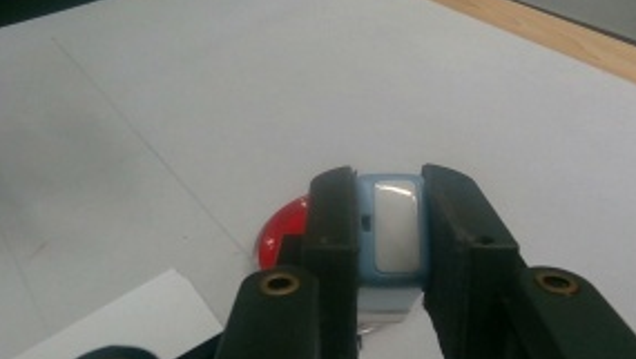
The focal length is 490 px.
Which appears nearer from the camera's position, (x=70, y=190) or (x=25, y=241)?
(x=25, y=241)

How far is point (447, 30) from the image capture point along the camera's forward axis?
41.2 centimetres

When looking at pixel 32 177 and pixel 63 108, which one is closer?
pixel 32 177

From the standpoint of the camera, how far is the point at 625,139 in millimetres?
298

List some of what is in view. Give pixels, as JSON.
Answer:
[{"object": "red ink pad dish", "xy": [284, 226]}]

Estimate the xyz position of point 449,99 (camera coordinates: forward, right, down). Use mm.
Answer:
(338, 93, -57)

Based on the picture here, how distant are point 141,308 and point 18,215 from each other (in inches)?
4.21

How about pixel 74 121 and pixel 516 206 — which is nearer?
pixel 516 206

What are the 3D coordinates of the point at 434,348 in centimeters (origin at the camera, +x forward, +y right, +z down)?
(20.6, 5.0, 7.3)

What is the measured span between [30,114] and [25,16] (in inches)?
9.63

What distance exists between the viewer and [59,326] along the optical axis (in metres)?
0.23

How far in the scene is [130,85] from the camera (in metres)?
0.37

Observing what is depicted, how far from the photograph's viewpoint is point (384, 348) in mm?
208

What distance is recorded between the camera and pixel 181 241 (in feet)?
0.85

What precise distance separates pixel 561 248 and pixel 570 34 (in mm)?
285

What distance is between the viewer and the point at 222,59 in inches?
15.45

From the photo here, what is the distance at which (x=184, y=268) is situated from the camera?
24.6 cm

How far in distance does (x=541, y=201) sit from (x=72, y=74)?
35.0 cm
